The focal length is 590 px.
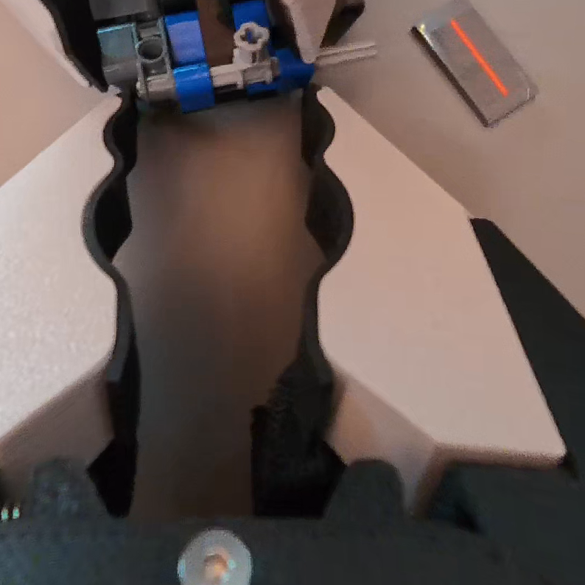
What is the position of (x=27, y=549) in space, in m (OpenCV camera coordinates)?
(-0.023, 0.021, 0.054)

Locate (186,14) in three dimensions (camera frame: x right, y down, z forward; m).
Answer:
(-0.025, -0.065, 0.126)

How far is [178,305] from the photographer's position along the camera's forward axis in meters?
0.145

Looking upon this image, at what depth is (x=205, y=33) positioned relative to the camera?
125 mm

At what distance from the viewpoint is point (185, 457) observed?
0.146 meters

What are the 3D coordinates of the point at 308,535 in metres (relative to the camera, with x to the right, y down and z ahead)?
(0.001, 0.020, 0.058)

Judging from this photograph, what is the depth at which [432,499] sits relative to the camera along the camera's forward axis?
0.074 metres

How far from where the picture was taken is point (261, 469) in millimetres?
147

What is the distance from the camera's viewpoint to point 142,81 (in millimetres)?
122

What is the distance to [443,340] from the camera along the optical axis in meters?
0.079

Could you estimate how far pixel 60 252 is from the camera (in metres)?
0.083

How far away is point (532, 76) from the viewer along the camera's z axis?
6.00 inches
